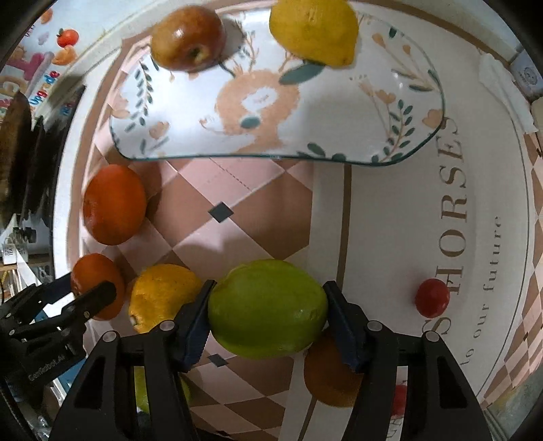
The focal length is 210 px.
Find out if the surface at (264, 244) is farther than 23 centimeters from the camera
no
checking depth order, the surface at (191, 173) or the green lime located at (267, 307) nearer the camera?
the green lime located at (267, 307)
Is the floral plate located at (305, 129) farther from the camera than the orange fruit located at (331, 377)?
yes
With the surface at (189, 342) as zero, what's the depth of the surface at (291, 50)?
3.9 centimeters
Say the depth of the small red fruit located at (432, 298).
9.9 centimeters
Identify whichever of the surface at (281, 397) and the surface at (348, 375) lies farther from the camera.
the surface at (281, 397)
